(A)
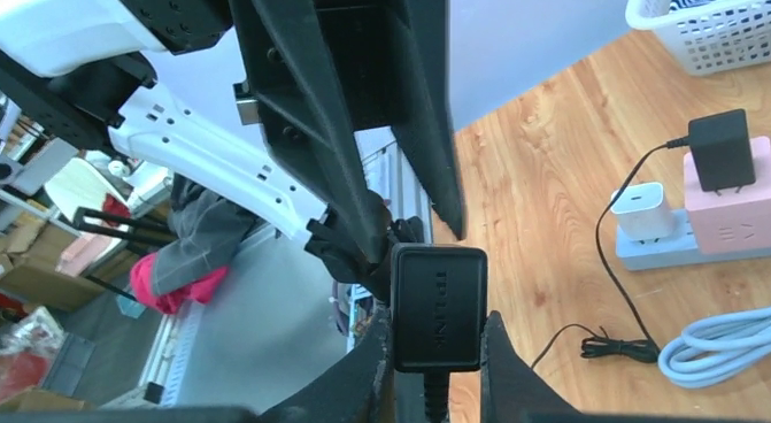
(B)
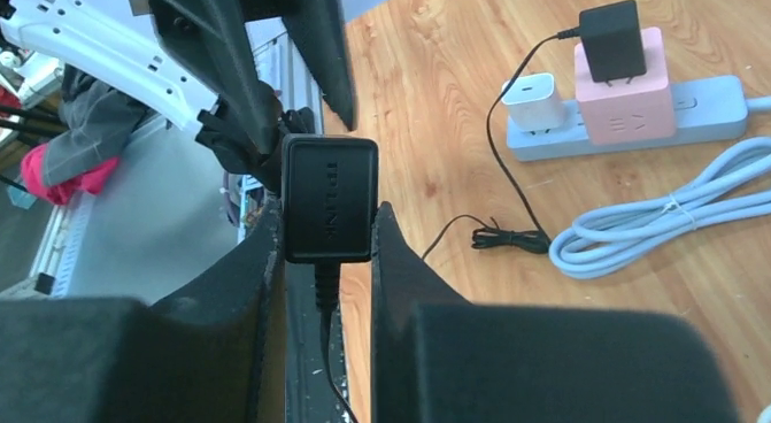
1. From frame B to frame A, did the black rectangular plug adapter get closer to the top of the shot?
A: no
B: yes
A
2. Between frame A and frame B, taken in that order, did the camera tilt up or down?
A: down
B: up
A
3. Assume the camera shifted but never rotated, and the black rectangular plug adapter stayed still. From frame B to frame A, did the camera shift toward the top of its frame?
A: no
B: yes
B
